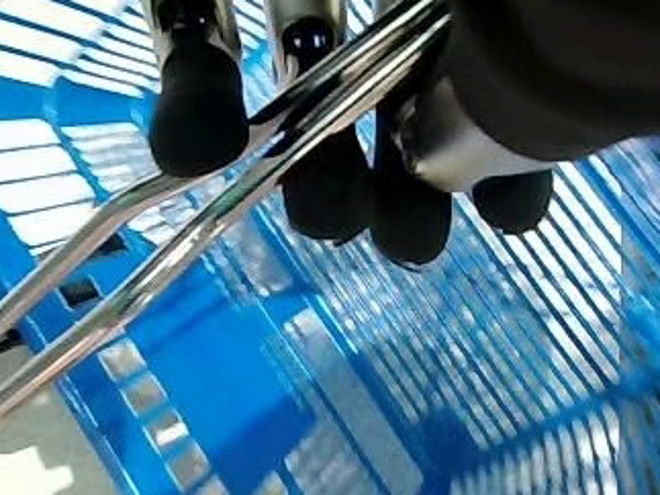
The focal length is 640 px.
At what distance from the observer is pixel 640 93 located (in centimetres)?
6.7

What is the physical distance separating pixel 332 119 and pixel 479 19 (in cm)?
4.9

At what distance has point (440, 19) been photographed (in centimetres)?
10.8

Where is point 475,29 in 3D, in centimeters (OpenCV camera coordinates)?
(1.6, -2.4, 7.0)

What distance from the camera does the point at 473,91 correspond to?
0.08 meters

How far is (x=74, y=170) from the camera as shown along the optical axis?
0.32 metres

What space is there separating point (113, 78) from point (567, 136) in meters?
0.31

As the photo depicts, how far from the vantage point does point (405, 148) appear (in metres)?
0.11

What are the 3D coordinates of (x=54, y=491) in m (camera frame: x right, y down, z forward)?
(-0.241, 0.212, 0.562)

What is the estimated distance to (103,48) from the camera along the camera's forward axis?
0.31m

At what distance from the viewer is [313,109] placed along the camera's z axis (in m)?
0.11

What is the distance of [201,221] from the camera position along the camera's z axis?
0.12 metres

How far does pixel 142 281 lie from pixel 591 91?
96mm

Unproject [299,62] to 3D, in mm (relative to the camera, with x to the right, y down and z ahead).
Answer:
(-7, -39, 133)

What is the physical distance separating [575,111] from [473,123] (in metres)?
0.02

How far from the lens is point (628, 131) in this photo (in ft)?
0.25

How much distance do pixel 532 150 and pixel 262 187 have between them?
5.1 centimetres
